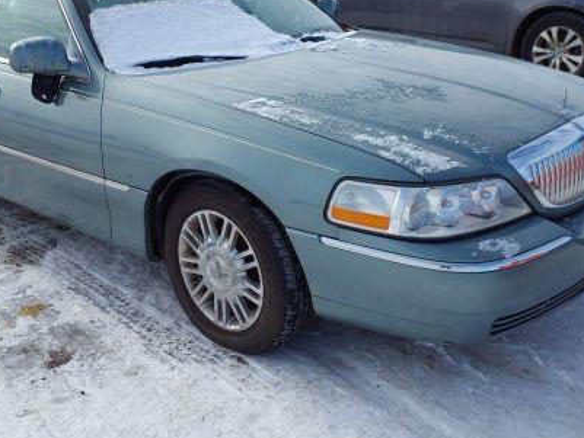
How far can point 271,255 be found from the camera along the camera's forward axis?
2.62 m

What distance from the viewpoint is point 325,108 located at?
268cm

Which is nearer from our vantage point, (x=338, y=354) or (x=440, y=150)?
(x=440, y=150)

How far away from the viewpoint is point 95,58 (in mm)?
3077

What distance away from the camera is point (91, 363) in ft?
9.39

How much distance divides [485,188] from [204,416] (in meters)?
1.20

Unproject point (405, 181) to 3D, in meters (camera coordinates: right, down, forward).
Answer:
(0.35, -0.12, 2.34)

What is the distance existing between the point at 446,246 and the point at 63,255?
219 centimetres

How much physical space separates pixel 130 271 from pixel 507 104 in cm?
189

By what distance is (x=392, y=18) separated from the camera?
7.27 meters

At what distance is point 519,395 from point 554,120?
994 mm

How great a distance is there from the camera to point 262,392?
271cm

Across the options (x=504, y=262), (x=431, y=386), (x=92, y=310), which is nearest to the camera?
(x=504, y=262)

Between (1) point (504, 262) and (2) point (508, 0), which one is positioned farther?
(2) point (508, 0)

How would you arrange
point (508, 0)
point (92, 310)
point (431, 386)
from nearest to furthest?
1. point (431, 386)
2. point (92, 310)
3. point (508, 0)

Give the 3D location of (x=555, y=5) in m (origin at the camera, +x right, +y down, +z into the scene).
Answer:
(2.25, -1.83, 6.48)

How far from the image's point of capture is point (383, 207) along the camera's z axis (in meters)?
2.36

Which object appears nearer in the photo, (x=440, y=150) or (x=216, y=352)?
(x=440, y=150)

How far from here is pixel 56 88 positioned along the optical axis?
3.16 metres

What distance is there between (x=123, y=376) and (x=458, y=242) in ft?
4.35

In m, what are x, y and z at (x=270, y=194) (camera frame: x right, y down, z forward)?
(-0.07, -0.08, 2.53)

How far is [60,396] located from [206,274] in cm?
70

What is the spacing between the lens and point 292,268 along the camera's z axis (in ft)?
8.66
